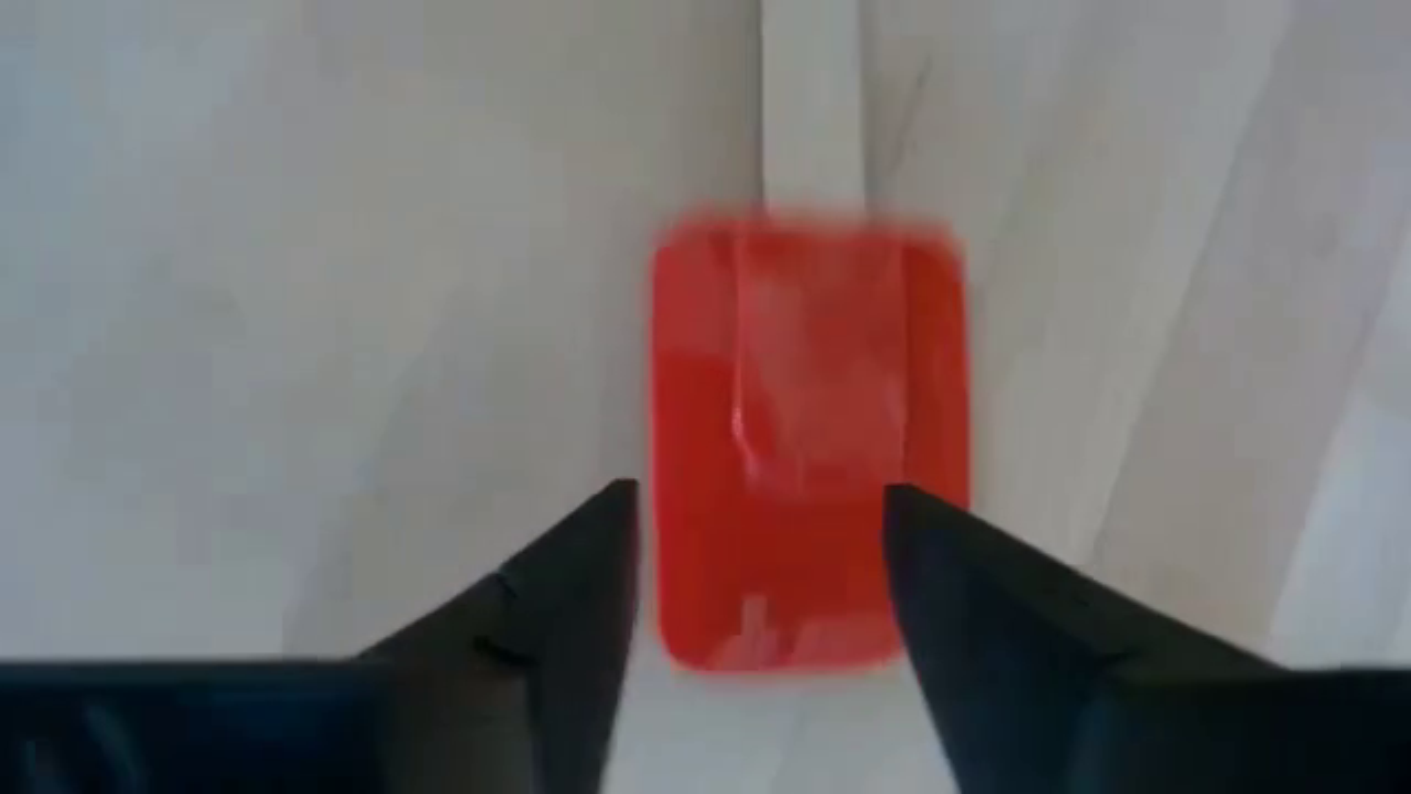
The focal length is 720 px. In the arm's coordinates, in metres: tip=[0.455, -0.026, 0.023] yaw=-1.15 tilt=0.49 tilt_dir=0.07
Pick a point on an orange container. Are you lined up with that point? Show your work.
Orange container: pixel (810, 389)
Where the gripper would land: (760, 514)
Error right in the picture ≈ 0.008 m
Error up in the picture ≈ 0.020 m
Picture right, in the arm's axes = (cos(yaw), sin(yaw)) = (cos(-1.15), sin(-1.15)) = (0.408, -0.913)
Picture up, in the arm's axes = (-sin(yaw), cos(yaw)) = (0.913, 0.408)
Move = error right × picture right + error up × picture up = 0.008 × (0.408, -0.913) + 0.020 × (0.913, 0.408) = (0.022, 0.001) m
Target = tip + move = (0.455, -0.026) + (0.022, 0.001) = (0.477, -0.025) m
Length of the move = √(0.022² + 0.001²) = 0.022 m
Lined up (within 0.02 m)? 0.022 ≥ 0.02, so no
